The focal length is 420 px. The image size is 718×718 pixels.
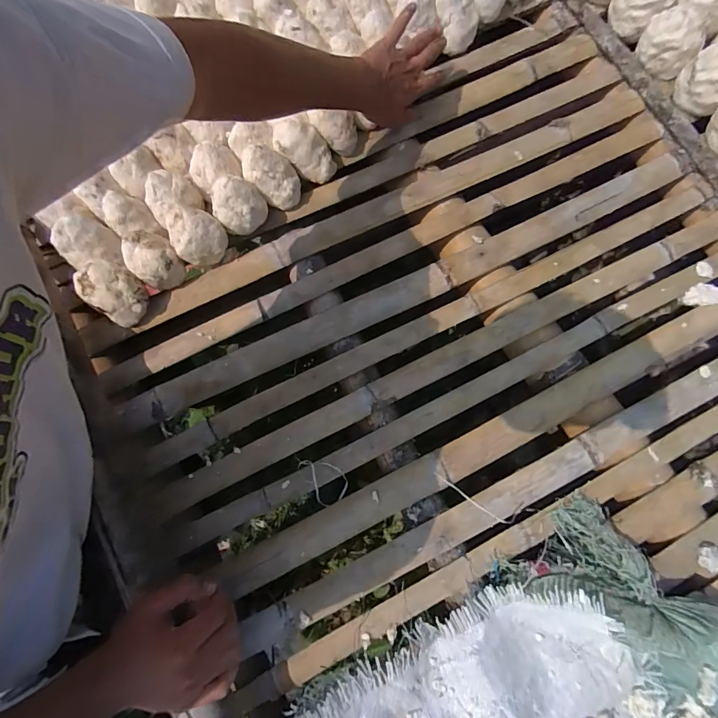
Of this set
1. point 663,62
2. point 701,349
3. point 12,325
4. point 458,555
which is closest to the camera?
point 12,325

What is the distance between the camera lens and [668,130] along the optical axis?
67.5cm

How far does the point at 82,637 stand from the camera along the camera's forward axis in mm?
480

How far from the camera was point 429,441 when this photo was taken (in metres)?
0.568

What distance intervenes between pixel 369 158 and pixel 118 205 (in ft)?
1.217

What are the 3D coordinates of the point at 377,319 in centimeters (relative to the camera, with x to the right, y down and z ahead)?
(2.7, -5.6, 59.4)

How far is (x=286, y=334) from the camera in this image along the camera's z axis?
58.5cm

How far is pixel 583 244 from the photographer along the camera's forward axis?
642mm

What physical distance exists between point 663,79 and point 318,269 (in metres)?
0.644

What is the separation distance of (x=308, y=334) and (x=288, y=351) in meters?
0.035

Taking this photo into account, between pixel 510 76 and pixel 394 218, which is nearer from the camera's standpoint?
pixel 394 218

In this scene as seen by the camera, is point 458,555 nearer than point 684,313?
Yes

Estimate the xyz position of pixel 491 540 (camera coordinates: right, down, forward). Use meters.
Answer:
(0.169, 0.231, 0.539)

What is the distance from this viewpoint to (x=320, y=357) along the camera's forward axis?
1.927ft

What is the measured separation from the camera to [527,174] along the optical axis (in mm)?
668

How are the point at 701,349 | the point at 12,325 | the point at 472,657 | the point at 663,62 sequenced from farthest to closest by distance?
1. the point at 663,62
2. the point at 701,349
3. the point at 472,657
4. the point at 12,325

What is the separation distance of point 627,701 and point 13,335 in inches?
28.35

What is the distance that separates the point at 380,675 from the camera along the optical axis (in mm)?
471

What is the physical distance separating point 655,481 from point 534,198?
44.1cm

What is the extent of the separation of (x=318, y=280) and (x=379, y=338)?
0.401 feet

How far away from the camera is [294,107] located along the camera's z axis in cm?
45.6

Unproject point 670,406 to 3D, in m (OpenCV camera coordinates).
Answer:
(0.421, 0.064, 0.572)

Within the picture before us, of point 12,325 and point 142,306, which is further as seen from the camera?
point 142,306
